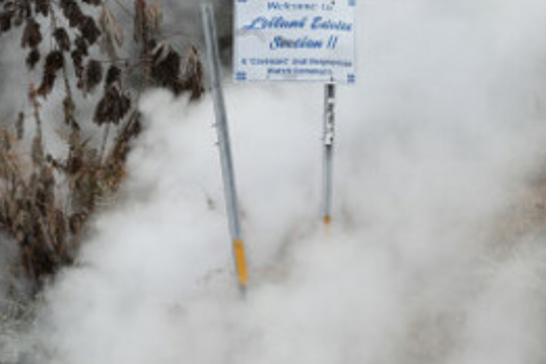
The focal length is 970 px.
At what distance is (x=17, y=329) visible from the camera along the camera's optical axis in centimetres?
665

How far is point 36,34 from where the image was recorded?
22.8 feet

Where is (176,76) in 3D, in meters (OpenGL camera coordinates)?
(-0.72, 0.79, -7.16)

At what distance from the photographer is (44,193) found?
22.7ft

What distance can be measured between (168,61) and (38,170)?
1.25 meters

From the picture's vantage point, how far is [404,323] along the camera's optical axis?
5581mm

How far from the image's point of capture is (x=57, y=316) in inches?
253

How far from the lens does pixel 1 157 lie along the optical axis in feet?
23.2

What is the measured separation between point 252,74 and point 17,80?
30.9 ft

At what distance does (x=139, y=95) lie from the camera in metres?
7.60

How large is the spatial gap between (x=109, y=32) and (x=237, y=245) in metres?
2.53

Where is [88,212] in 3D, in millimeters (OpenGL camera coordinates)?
(-1356, -221, -7044)

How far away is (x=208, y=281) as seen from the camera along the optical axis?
229 inches

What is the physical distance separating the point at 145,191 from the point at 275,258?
4.38ft

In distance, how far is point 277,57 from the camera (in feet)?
18.2

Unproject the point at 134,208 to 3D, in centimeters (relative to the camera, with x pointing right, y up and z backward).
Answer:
(-96, -18, -664)
